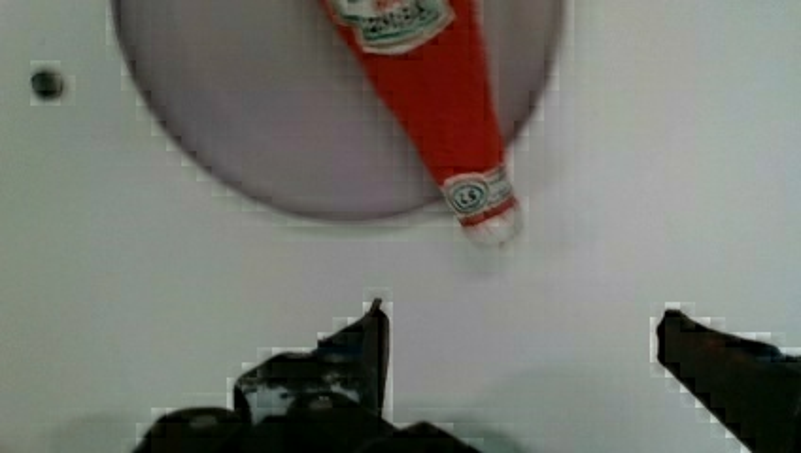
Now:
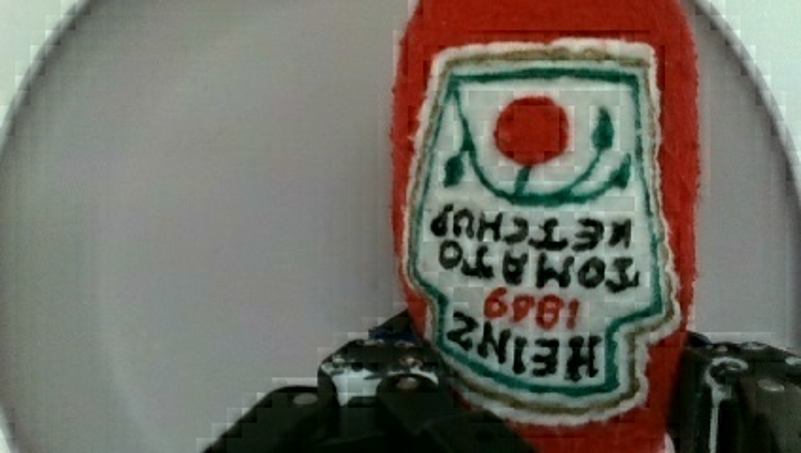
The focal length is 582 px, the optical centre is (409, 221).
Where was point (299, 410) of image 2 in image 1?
on the gripper
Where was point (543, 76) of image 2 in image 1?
out of view
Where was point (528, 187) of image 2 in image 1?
out of view
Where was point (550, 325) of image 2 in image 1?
out of view
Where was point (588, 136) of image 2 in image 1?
out of view
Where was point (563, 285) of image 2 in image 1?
out of view
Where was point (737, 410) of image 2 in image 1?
on the gripper
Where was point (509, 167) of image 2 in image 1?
out of view
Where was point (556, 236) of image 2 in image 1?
out of view
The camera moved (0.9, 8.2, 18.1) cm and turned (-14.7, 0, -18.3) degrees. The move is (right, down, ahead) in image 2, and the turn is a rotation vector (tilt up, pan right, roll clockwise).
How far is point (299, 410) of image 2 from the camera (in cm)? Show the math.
Match in image 1: it moves with the camera, so can't triangulate
Depth by eye ≈ 10.0 cm
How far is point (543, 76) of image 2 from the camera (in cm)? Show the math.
Match in image 1: out of view, so can't triangulate
Depth by eye ≈ 11.4 cm
